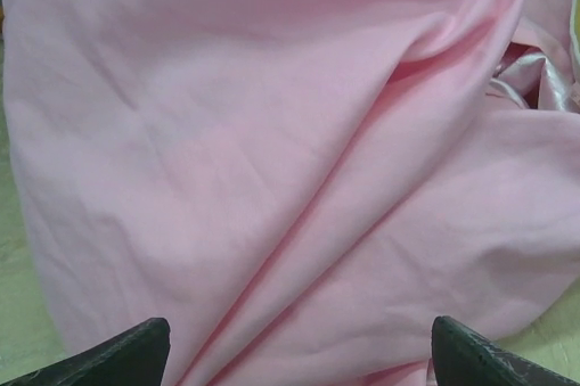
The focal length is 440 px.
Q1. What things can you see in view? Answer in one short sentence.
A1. I can see a pink cloth, a pale green surface under it, and two dark gripper fingers.

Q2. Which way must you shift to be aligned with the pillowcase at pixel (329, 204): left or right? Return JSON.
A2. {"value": "right"}

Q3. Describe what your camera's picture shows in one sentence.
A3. A loosely folded pink cloth with a shiny satin-like part at the upper right lies on a pale greenish surface, with two dark gripper fingertips at the bottom corners.

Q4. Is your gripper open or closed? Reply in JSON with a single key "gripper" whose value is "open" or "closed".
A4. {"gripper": "open"}

